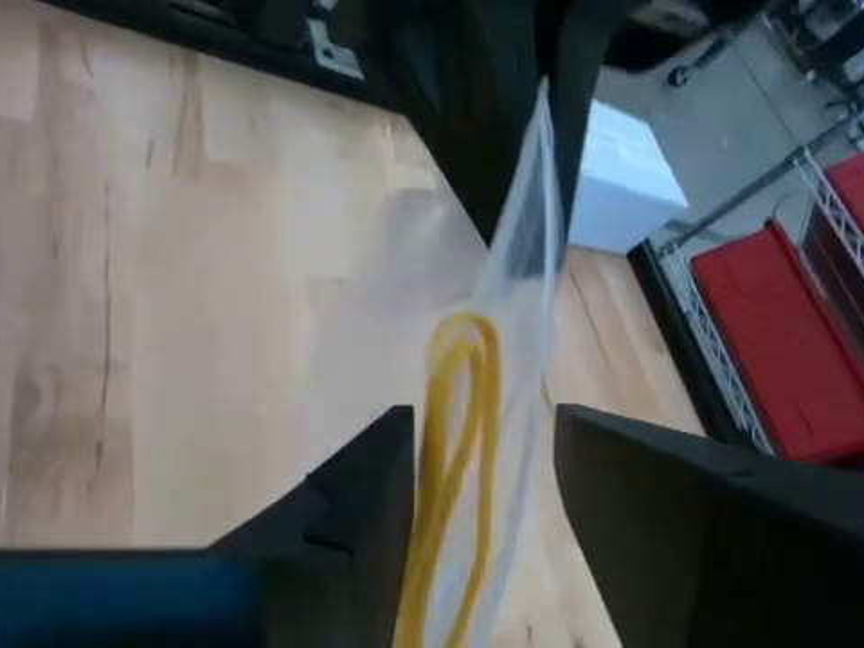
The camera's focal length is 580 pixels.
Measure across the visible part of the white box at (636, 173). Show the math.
True size ≈ 12.3 cm
Opposite edges: (622, 253), (645, 122)
Size in the image = √((645 - 622)² + (253 - 122)²) = 133 px
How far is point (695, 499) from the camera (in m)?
0.07
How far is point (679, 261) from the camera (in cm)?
146.7
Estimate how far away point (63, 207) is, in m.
0.28
